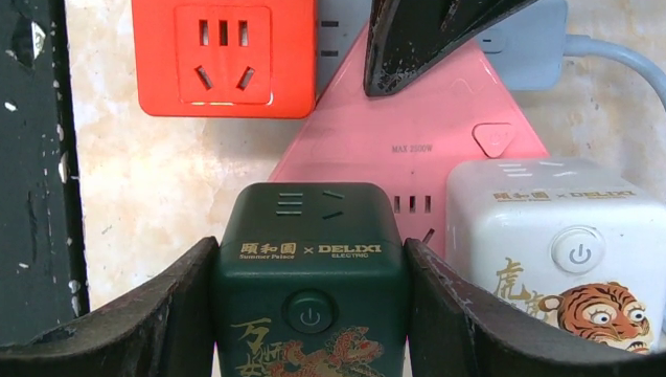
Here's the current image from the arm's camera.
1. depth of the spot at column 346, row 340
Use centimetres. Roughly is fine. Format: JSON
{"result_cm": 13}
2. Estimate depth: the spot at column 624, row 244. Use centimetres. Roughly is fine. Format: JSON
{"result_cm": 13}
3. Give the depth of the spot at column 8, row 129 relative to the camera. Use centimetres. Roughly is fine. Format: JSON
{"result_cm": 22}
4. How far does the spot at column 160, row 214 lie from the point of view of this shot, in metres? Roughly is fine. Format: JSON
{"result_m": 0.23}
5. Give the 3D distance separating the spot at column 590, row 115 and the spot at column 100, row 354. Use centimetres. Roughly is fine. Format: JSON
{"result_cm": 26}
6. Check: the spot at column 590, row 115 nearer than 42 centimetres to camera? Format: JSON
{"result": true}
